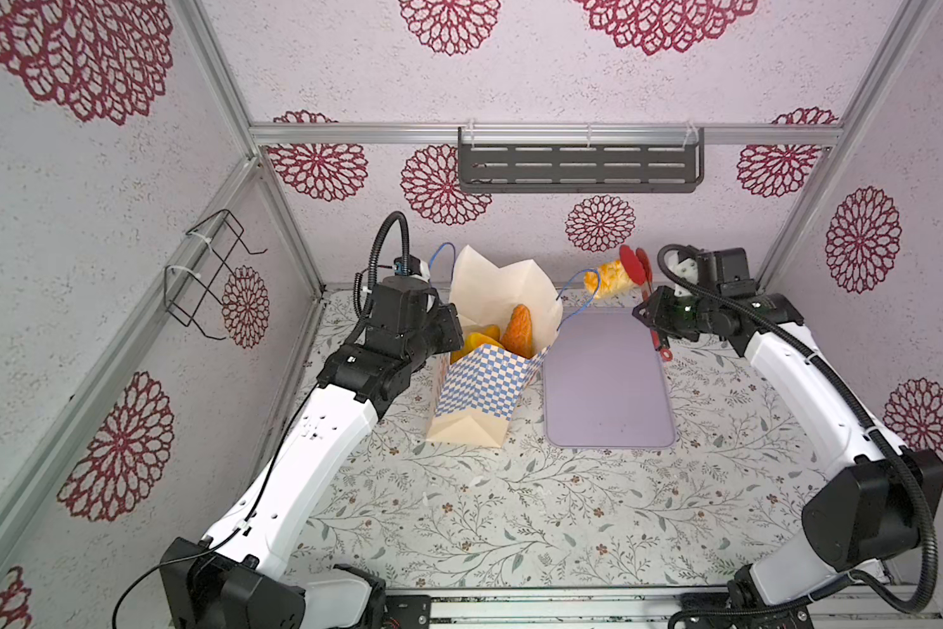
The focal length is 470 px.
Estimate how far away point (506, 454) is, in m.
0.940
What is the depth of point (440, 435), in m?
0.918
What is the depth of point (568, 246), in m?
1.209
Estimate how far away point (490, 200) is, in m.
1.096
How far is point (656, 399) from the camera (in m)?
1.019
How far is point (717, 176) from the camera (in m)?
1.053
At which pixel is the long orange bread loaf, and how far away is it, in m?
(518, 338), 0.934 m
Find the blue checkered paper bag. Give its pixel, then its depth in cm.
(480, 392), 84.5 cm
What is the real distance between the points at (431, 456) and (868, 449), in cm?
72.2
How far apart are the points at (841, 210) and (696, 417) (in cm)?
53.7
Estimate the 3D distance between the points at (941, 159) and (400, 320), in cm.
89.3
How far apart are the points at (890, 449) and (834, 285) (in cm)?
70.1
